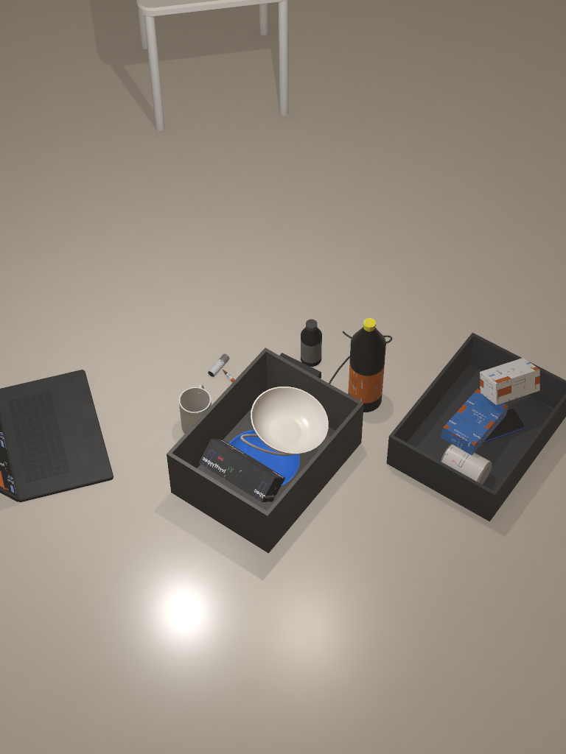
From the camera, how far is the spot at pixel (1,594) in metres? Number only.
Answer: 3.51
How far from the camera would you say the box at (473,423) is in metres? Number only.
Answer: 3.67
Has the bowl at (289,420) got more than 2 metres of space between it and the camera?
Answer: yes
